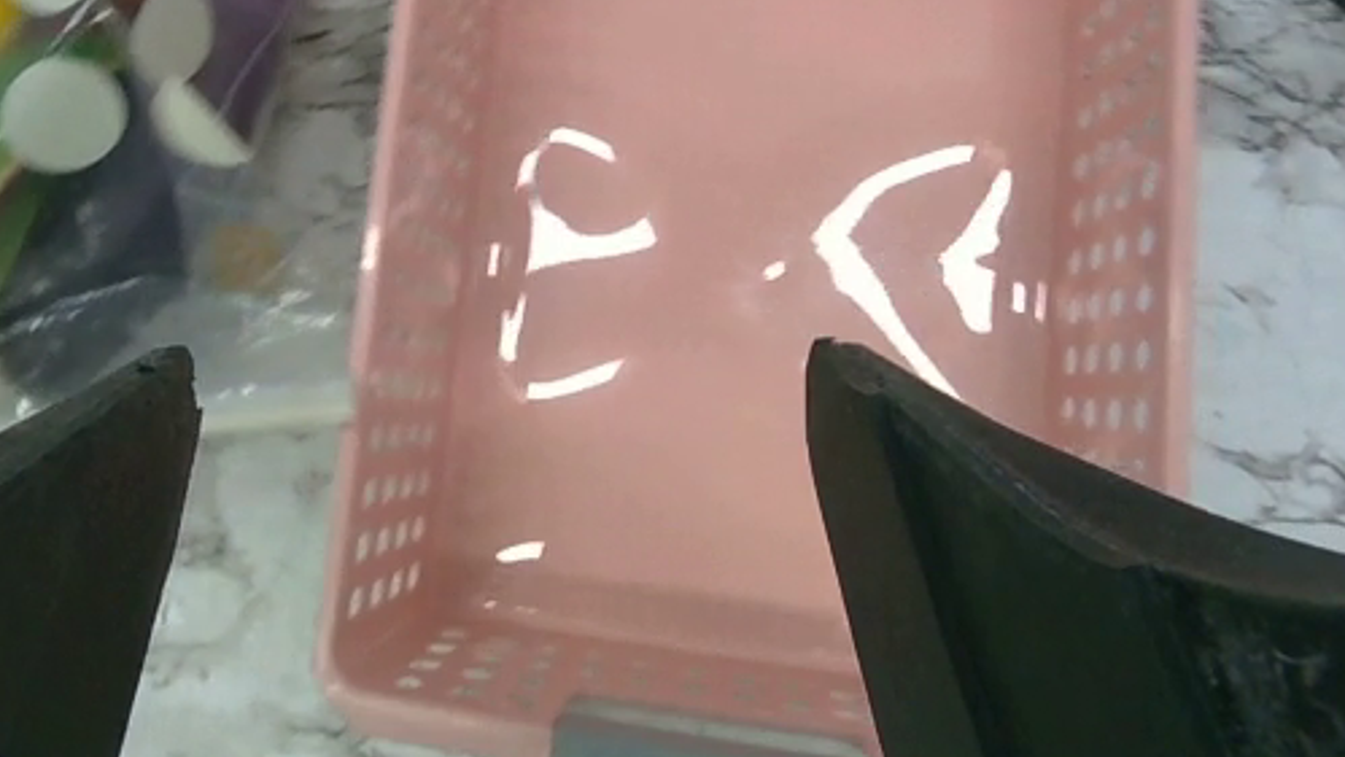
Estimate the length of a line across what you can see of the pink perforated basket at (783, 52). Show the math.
Physical size ≈ 20.8 cm
Edges: (374, 184), (1191, 274)
Size in pixels = √((1191 - 374)² + (274 - 184)²) = 822 px
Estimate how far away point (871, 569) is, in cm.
12.2
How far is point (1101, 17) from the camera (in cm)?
31.3
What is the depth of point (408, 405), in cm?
31.8
